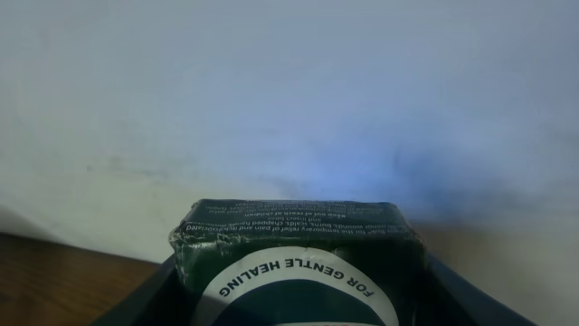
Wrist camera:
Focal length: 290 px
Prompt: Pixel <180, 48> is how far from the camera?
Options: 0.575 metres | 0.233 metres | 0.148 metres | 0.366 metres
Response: 0.148 metres

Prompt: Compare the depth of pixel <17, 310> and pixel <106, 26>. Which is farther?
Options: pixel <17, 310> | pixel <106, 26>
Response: pixel <17, 310>

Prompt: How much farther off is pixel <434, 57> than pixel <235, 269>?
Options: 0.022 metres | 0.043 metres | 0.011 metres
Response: 0.043 metres

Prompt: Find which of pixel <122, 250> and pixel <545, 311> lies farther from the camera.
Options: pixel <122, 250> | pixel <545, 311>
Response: pixel <122, 250>

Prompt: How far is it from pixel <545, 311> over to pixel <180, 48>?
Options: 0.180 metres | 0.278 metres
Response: 0.278 metres

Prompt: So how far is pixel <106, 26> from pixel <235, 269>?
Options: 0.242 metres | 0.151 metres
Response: 0.151 metres

